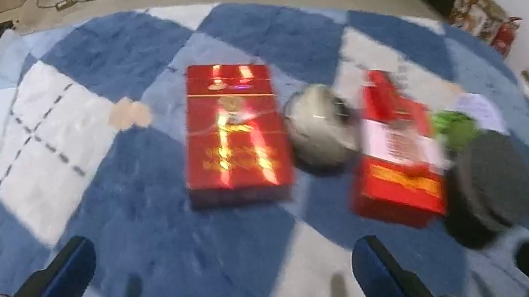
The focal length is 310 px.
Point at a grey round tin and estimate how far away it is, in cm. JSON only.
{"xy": [320, 128], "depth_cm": 15.9}
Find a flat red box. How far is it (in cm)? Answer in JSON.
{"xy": [235, 135], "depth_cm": 16.6}
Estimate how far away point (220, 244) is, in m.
0.160
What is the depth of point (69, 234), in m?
0.158
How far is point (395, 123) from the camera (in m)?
0.172
